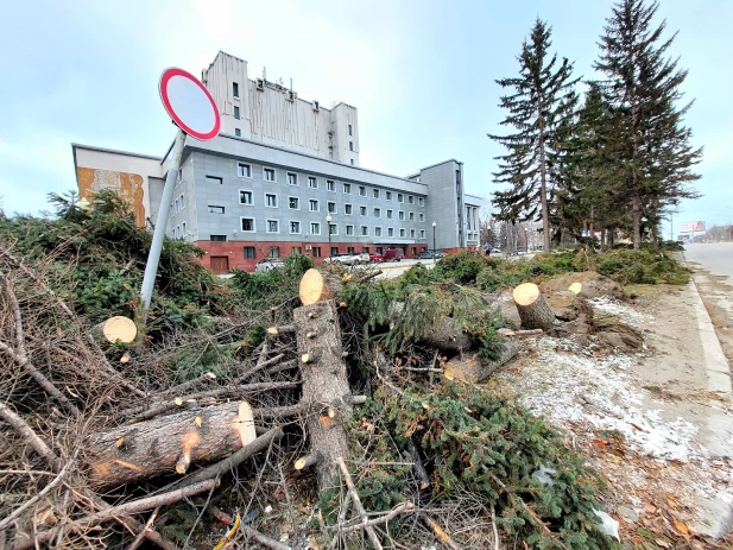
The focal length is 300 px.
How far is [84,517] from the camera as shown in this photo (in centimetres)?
152

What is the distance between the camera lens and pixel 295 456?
7.91ft

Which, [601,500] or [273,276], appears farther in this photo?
[273,276]

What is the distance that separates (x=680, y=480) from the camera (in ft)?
7.06

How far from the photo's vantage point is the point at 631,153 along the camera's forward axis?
1576 cm

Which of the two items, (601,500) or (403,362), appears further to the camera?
(403,362)

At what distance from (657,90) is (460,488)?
2241cm

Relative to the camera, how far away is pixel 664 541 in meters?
1.73

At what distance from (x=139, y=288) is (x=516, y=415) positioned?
14.8 feet

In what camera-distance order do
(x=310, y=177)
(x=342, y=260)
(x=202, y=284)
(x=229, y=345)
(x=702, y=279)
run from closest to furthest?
(x=229, y=345) < (x=342, y=260) < (x=202, y=284) < (x=702, y=279) < (x=310, y=177)

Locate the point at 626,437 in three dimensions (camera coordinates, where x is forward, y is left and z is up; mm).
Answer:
(2620, -2283, -1431)

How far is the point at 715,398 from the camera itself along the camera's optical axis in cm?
313

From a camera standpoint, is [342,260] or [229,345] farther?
[342,260]

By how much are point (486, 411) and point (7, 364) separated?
3383mm

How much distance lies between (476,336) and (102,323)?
407 cm

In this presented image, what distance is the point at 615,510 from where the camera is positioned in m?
1.93

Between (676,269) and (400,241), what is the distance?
1235 inches

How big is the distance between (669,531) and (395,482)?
1.66m

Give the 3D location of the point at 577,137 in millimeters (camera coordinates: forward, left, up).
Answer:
(16929, -11977, 7807)

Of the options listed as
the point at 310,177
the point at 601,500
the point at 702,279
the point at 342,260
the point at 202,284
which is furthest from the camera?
the point at 310,177

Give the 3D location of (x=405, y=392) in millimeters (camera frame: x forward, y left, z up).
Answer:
(2394, -312, -944)

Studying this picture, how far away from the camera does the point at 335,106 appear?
42.8 m

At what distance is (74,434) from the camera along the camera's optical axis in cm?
178
